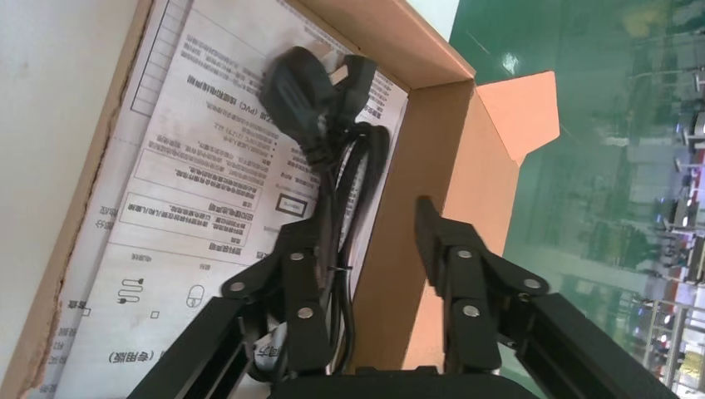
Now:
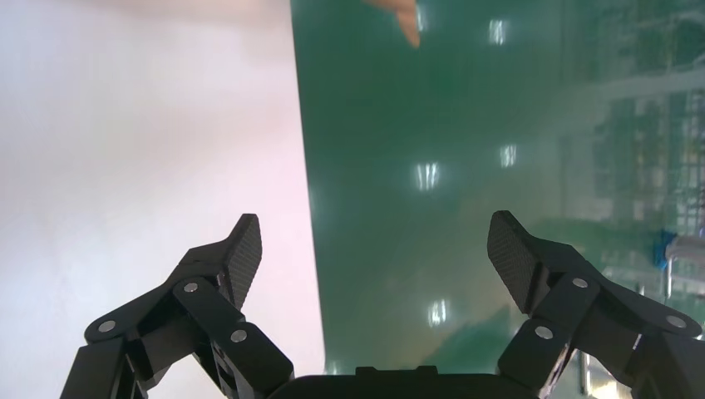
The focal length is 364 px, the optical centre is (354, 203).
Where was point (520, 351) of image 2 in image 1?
on the gripper
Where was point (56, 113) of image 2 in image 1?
out of view
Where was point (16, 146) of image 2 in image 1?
out of view
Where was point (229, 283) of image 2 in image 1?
on the gripper
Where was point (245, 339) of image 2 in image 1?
on the gripper
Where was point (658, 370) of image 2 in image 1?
on the gripper
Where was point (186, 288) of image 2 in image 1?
on the gripper
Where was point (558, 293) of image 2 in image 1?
on the gripper
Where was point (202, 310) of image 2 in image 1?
on the gripper
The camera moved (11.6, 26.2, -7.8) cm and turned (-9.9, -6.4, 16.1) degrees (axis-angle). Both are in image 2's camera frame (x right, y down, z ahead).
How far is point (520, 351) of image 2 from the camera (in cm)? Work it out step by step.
In image 1: it moves with the camera, so can't triangulate
Estimated depth ≈ 7.5 cm
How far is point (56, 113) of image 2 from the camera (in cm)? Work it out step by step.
In image 1: out of view, so can't triangulate
Estimated depth ≈ 25.3 cm
